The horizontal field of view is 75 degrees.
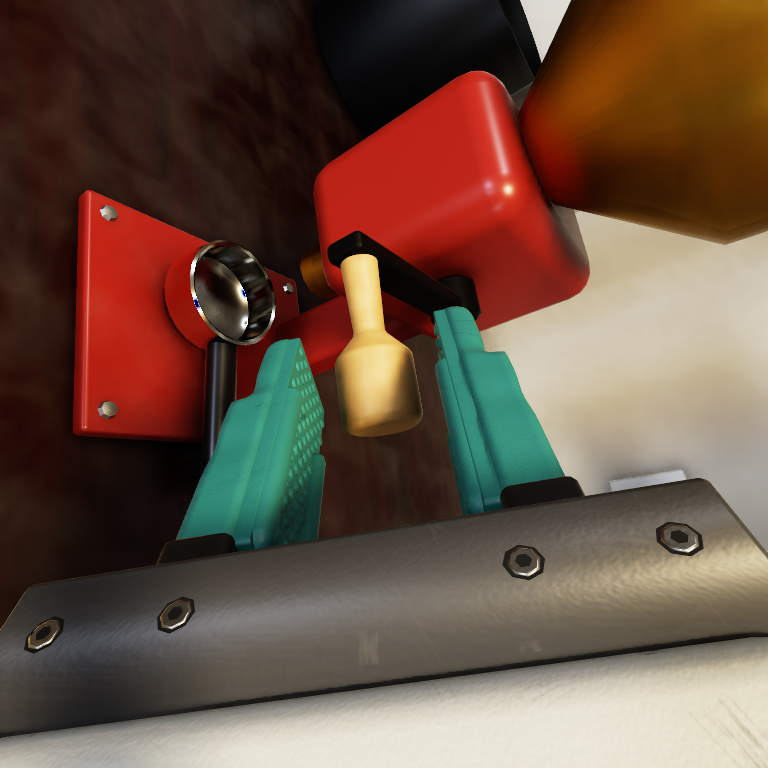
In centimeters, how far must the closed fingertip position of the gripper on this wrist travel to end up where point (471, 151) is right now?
9.3

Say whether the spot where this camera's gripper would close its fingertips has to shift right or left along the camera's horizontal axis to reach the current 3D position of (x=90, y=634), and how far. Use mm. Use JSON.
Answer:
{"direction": "left", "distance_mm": 34}

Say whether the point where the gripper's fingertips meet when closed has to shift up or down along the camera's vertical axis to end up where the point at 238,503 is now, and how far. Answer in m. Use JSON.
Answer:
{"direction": "down", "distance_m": 0.028}

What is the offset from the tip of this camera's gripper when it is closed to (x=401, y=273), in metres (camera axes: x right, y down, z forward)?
(0.009, -0.032, 0.020)

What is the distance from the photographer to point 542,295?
256mm

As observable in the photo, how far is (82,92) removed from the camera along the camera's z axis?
0.309m

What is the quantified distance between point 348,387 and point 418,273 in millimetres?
61

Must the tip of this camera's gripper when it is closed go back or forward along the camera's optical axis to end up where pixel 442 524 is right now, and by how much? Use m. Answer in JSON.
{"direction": "back", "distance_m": 0.087}

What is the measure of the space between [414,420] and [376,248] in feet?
0.188

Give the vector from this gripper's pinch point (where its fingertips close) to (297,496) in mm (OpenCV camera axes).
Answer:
(-17, 32, -37)

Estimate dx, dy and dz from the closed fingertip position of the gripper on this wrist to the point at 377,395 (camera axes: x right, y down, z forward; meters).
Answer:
(0.001, 0.009, -0.016)

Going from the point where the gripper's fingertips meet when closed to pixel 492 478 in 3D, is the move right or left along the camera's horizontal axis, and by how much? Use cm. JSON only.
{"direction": "right", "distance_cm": 2.1}

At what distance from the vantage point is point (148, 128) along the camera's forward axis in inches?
13.56

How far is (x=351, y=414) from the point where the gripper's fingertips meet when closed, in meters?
0.021

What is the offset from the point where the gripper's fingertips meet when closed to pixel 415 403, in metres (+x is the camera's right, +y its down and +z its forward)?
(0.011, 0.012, -0.011)

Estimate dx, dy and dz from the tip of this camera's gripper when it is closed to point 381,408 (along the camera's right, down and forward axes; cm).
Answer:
(0.2, 1.3, -1.7)

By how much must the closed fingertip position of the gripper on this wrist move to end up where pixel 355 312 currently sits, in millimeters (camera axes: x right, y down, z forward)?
(-6, -16, 0)

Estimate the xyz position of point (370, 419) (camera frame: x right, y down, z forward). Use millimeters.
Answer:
(-4, 10, 137)

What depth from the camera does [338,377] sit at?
0.481ft
